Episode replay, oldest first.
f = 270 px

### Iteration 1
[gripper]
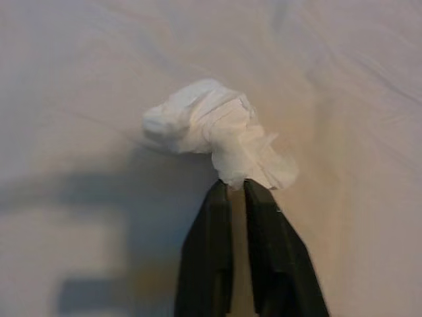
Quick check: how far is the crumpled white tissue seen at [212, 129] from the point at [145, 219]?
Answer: 4.0 centimetres
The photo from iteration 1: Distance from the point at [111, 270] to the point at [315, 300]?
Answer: 6.8 centimetres

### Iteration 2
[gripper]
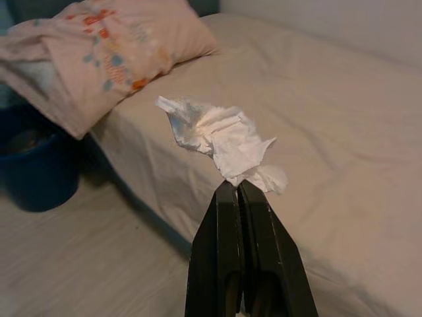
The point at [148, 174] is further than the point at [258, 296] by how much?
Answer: 58.1 centimetres
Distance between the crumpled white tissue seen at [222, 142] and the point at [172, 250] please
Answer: 81.4 centimetres
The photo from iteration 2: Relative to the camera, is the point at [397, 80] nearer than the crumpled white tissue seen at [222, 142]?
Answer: no
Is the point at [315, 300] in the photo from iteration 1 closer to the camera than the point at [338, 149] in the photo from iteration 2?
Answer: yes

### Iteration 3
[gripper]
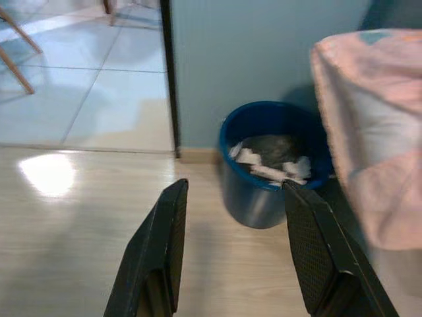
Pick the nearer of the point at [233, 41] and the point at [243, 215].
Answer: the point at [233, 41]
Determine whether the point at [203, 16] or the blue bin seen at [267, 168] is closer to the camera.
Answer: the point at [203, 16]
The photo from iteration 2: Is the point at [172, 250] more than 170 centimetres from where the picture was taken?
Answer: no
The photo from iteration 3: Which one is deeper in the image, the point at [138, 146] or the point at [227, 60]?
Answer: the point at [138, 146]
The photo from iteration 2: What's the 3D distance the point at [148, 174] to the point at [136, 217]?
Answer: 36.8 centimetres
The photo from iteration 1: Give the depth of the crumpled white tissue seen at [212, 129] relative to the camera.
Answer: 9.7 centimetres
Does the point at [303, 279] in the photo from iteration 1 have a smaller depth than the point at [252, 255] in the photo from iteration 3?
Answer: yes
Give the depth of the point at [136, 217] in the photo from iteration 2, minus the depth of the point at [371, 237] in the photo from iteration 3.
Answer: 55.3 centimetres
